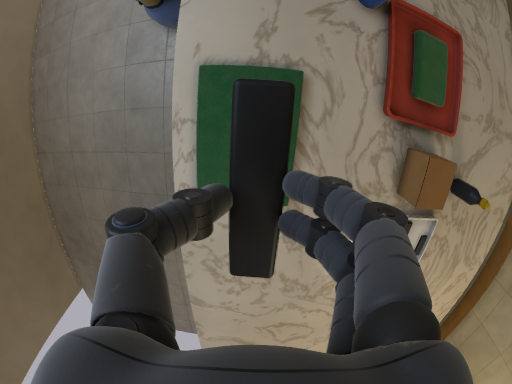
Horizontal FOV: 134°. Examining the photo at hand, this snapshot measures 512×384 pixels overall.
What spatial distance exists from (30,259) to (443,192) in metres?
3.10

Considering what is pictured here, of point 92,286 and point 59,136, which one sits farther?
point 92,286

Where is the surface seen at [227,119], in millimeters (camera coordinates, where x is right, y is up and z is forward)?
(-65, 166, 480)

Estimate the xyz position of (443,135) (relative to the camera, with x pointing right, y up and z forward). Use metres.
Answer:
(0.577, 0.174, 0.481)

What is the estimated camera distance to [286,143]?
136 millimetres

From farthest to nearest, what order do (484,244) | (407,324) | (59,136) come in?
(59,136), (484,244), (407,324)

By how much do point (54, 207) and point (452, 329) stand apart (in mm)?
3792

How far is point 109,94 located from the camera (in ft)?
4.14

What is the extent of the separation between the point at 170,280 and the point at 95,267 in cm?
102.3

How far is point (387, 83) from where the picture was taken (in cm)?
43.0

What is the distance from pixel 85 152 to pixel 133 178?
546 mm

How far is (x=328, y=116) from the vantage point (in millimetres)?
487

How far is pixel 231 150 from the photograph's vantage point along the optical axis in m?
0.14

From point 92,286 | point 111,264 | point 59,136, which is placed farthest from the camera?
point 92,286

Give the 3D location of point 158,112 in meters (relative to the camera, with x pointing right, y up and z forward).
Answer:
(-0.670, 0.546, 1.330)

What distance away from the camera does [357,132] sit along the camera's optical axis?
0.50 metres

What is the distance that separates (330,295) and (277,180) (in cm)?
75.3

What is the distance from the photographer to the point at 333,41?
16.22 inches

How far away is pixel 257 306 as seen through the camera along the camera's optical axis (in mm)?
753

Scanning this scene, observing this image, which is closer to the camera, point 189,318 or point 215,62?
point 215,62

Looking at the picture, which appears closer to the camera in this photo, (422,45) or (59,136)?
(422,45)

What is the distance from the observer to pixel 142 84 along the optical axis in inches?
49.12

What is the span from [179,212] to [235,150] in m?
0.06
